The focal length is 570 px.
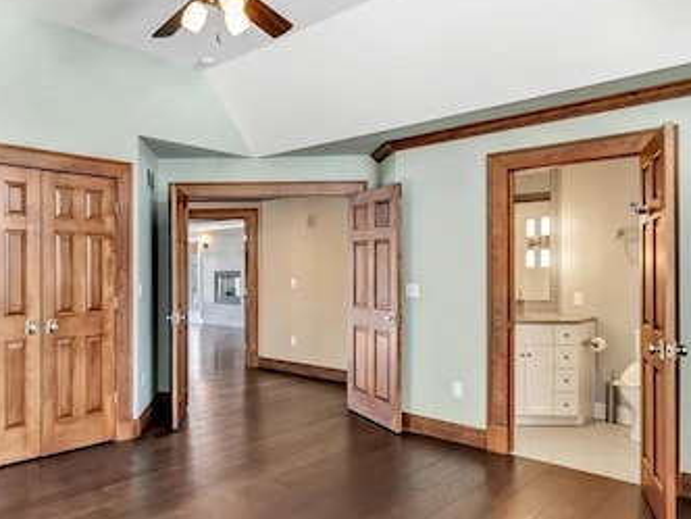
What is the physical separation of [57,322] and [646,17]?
3.88m

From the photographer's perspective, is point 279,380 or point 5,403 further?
point 279,380

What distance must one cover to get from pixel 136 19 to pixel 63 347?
226cm

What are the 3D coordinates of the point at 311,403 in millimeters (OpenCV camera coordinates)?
(-393, 1451, 5705)

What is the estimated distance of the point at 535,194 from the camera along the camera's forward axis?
19.6 feet

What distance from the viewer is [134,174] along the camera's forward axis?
4174mm

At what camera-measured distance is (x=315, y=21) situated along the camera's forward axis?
372cm

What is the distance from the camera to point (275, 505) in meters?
3.14

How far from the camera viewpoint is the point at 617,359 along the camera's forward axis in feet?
18.4

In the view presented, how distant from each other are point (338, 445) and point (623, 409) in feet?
8.39

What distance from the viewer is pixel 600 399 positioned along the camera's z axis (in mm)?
5595

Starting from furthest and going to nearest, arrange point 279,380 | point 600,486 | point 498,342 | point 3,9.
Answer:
1. point 279,380
2. point 498,342
3. point 600,486
4. point 3,9

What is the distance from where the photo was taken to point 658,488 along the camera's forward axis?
3.32 m

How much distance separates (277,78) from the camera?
427cm

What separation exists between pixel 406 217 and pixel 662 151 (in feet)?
6.80

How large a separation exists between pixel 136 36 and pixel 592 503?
3931 mm

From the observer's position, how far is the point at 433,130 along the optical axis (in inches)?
185

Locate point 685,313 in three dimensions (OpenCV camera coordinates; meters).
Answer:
(1.93, 0.33, 3.86)

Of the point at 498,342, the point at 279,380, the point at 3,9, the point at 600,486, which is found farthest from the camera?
the point at 279,380

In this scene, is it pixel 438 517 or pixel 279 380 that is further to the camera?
pixel 279 380

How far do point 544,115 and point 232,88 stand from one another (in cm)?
226

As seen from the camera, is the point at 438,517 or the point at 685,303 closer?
the point at 438,517

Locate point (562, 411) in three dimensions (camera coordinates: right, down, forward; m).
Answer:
(1.76, 1.31, 5.28)
